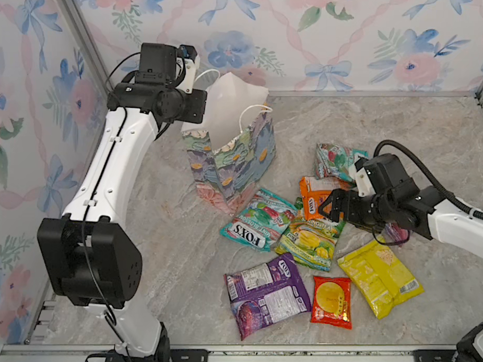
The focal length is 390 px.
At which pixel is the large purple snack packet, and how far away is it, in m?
(264, 294), 0.820 m
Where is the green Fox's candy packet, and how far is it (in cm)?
(262, 224), 91.4 cm
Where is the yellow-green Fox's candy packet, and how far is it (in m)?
(310, 243), 0.888 m
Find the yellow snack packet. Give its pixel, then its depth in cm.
(387, 281), 83.9 cm
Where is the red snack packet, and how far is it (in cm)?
(331, 296), 83.5 cm
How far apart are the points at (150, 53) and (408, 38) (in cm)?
77.0
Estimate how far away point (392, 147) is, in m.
0.707
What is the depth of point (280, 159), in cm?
107.5
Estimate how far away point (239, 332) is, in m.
0.786
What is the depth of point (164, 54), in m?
0.652
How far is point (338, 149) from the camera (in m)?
1.064
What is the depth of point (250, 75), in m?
1.215
